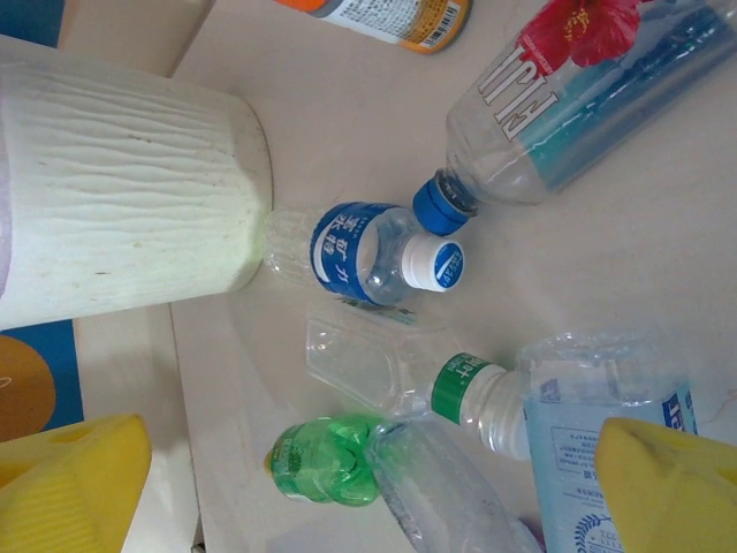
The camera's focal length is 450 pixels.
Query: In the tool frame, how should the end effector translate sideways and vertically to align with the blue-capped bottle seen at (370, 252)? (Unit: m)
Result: Left: 0.001 metres, then down: 0.032 metres
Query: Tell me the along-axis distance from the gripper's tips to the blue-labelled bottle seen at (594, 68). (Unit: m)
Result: 0.111 metres
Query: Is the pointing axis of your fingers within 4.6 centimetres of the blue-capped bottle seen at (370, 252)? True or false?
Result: True
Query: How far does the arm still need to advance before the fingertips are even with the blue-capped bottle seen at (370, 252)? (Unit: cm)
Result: 16.9 centimetres
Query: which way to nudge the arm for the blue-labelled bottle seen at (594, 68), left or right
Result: Right
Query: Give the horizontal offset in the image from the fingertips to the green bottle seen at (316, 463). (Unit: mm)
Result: Left: 38 millimetres
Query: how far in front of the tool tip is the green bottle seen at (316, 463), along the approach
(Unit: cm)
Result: 15.4 centimetres
